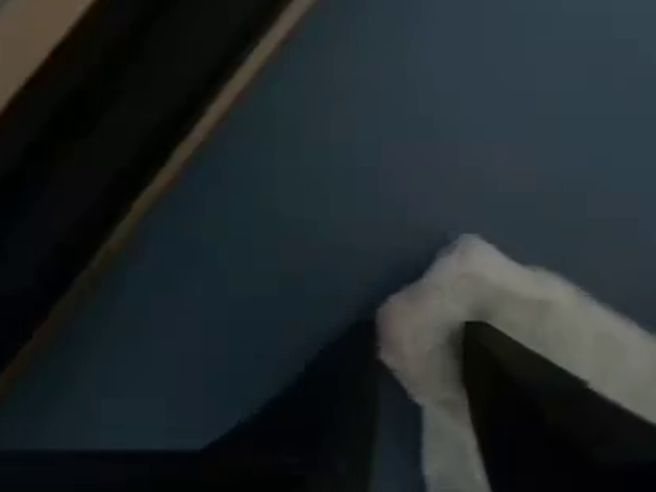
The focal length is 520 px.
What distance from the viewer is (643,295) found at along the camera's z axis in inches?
4.24

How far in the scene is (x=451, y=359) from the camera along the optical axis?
9.9 cm

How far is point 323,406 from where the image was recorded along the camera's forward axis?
6.8 cm

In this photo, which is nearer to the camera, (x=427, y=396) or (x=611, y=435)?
(x=611, y=435)

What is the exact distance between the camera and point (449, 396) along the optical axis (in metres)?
0.099

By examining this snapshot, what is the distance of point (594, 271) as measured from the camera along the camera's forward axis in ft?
0.350

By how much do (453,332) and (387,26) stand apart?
0.203 feet

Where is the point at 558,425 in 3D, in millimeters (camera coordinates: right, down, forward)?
(29, 22, 61)

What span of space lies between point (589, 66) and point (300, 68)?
0.201 ft

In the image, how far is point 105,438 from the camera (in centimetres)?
10.1

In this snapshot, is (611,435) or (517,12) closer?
(611,435)

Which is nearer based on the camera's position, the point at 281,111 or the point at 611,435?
the point at 611,435

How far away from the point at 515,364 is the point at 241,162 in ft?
0.202

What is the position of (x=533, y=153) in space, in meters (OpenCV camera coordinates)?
(0.043, -0.020, 0.106)

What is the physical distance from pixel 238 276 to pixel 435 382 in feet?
0.141

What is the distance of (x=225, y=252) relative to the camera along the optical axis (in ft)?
0.331

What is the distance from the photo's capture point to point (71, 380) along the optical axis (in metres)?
0.101

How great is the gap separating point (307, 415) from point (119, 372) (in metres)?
0.050

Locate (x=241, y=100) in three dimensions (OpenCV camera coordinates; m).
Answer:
(-0.016, -0.028, 0.102)

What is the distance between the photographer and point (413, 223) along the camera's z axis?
0.104m
